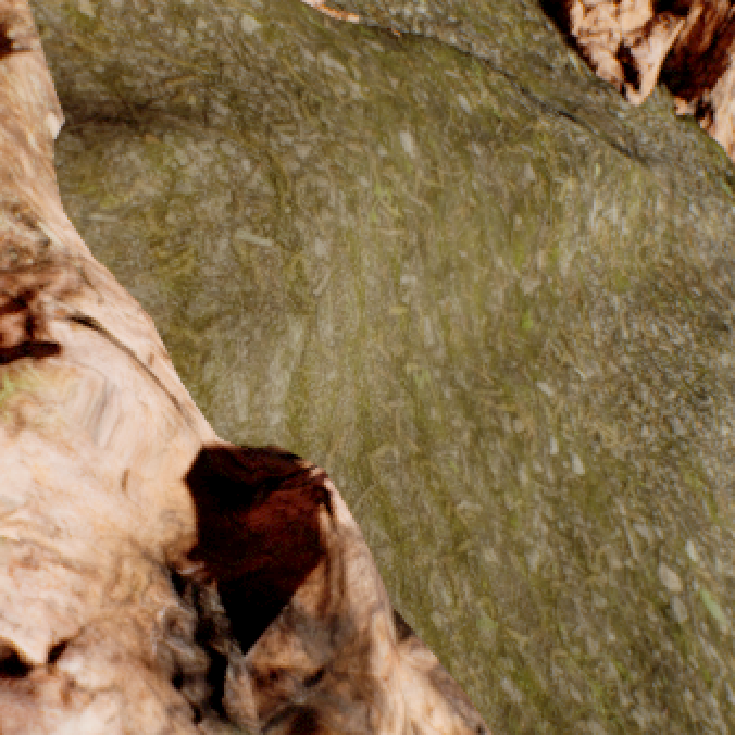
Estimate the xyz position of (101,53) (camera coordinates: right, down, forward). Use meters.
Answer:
(-7.27, -8.47, 18.63)

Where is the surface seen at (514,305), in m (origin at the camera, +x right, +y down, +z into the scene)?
(6.23, -2.61, 31.23)

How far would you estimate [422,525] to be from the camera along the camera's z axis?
2032 cm

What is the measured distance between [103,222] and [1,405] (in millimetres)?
6274

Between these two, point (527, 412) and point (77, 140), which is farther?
point (527, 412)

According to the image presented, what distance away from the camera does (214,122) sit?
19.2 meters

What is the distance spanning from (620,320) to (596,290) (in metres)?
2.58

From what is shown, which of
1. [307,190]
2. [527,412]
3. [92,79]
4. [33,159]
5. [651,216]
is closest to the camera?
[33,159]

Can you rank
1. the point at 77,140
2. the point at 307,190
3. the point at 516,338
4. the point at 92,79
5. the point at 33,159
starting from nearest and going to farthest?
the point at 33,159 < the point at 77,140 < the point at 92,79 < the point at 307,190 < the point at 516,338

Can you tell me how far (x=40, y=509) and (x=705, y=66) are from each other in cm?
7475

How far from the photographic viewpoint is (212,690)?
998cm

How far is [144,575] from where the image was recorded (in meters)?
10.9

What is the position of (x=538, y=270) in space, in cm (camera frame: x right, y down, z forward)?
(772, -438, 3342)

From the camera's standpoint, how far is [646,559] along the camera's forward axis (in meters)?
28.7

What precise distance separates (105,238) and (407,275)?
38.5 feet

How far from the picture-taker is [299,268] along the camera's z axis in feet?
61.1

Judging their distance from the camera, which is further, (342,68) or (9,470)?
(342,68)

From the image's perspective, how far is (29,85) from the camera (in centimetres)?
1469

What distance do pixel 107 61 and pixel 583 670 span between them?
2256 centimetres

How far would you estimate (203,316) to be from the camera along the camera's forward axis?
1589 cm

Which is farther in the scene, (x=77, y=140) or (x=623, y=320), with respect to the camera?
(x=623, y=320)

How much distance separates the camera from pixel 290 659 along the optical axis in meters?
11.4

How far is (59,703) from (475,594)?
14.5m
